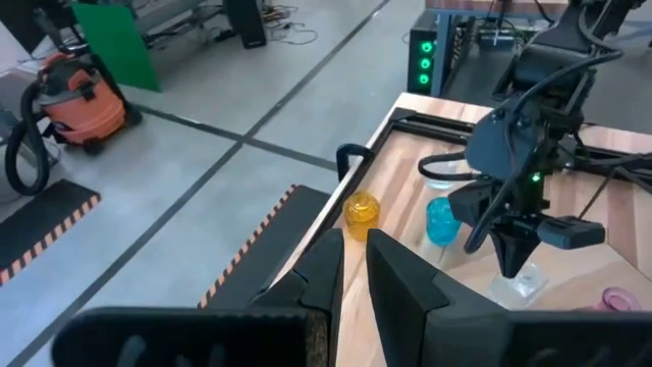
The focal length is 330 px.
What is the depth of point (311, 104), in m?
2.648
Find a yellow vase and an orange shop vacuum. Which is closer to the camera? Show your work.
Yellow vase: at (361, 209), depth ≈ 62.9 cm
Orange shop vacuum: at (73, 95), depth ≈ 231.6 cm
Depths: 62.9 < 231.6
Closer: yellow vase
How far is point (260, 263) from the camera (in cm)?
164.2
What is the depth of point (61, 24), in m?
3.323
